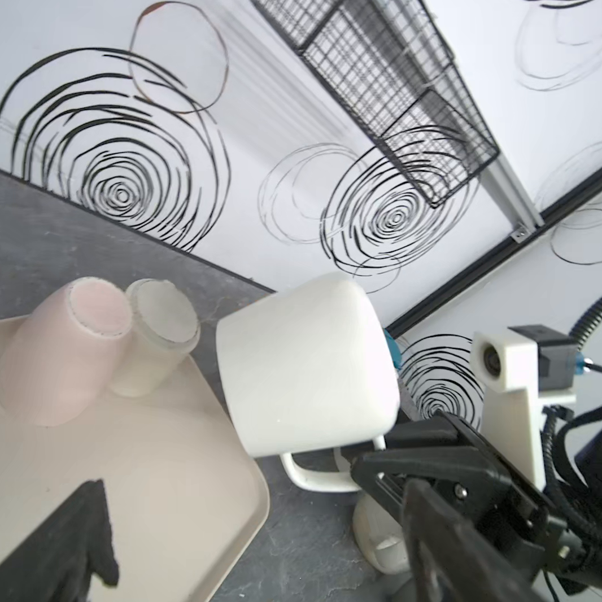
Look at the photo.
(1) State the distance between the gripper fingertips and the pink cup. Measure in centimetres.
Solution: 21.8 centimetres
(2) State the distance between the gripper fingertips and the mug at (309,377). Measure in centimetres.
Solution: 10.8 centimetres
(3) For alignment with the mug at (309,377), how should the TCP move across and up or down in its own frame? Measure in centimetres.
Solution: 3.0 centimetres to the right, then 4.3 centimetres down
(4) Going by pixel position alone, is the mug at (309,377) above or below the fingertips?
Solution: above
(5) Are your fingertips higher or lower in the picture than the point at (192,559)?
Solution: higher
